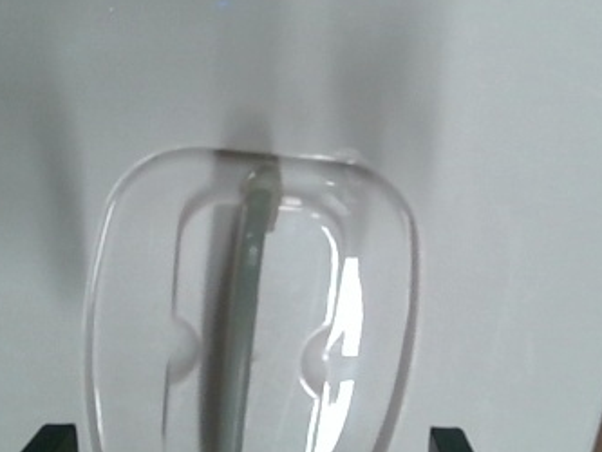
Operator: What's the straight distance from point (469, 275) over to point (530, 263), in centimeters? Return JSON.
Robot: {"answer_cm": 2.0}
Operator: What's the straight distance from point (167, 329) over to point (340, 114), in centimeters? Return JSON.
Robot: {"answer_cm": 8.6}
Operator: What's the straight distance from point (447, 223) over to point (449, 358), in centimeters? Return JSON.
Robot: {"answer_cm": 4.7}
